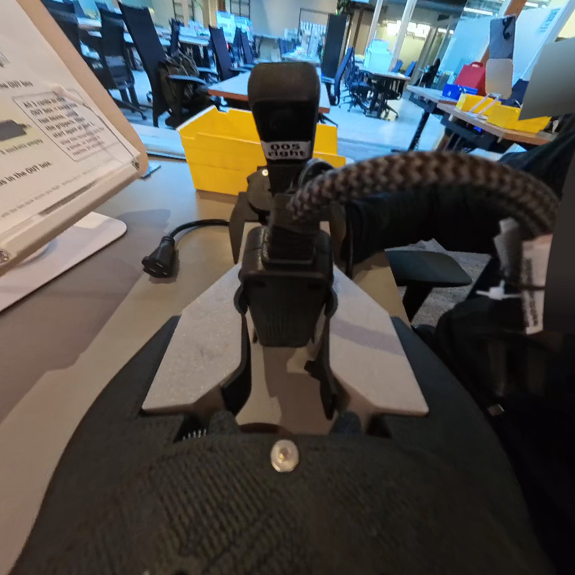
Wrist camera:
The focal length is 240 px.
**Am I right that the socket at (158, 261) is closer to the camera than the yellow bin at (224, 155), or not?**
Yes

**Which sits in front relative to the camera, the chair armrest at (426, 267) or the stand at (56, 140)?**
stand

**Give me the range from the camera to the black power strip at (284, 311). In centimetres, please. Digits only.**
12.0

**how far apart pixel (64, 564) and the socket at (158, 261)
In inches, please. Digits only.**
11.0

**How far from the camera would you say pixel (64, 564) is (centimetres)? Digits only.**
3.7

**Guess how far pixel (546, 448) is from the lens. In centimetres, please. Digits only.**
23.2

